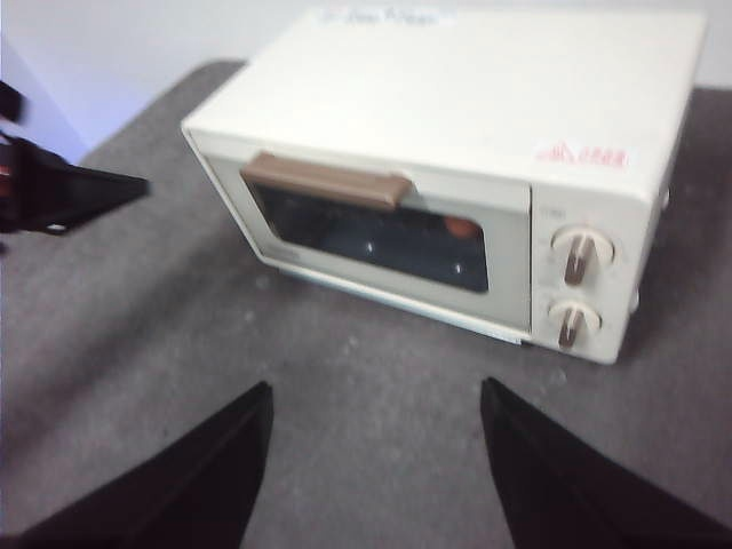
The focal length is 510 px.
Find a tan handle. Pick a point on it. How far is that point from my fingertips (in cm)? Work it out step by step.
Where the fingertips would meet: pixel (379, 396), depth ≈ 12.3 cm
Tan handle: pixel (367, 189), depth ≈ 34.2 cm
Forward = object depth - fingertip depth = 34.2 - 12.3 = 21.9 cm
Right of the fingertips ≈ -0.6 cm
Down from the fingertips ≈ -8.5 cm
Straight-line distance = √(forward² + right² + down²) = √(21.9² + (-0.6)² + (-8.5)²) = 23.5 cm
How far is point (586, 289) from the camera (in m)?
0.346
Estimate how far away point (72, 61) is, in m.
1.172
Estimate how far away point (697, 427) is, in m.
0.384
